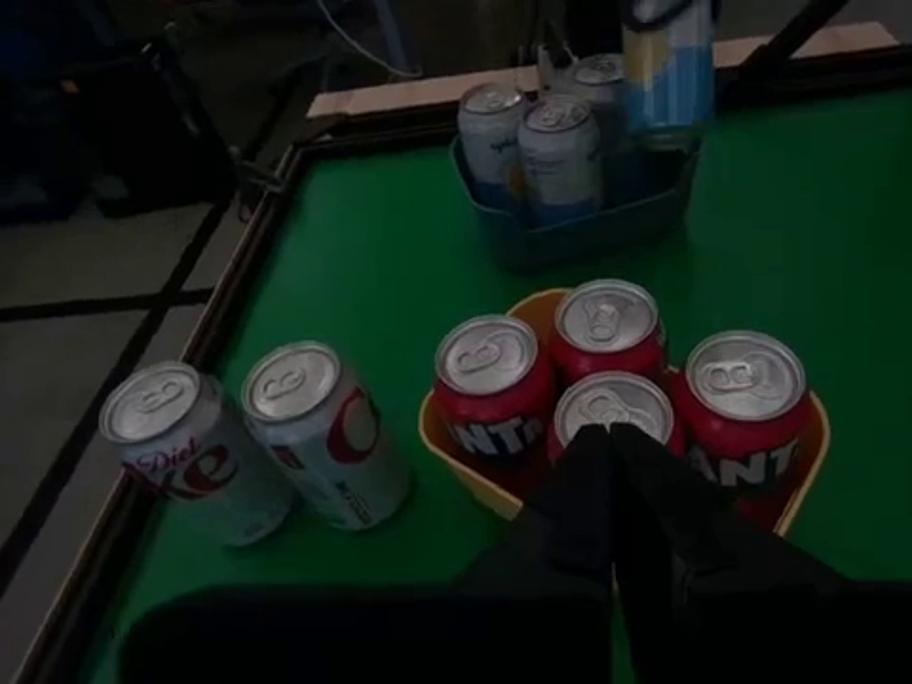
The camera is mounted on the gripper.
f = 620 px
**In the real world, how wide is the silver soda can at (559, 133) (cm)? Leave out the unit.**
6.1

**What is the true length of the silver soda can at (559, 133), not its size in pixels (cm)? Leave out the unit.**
9.9

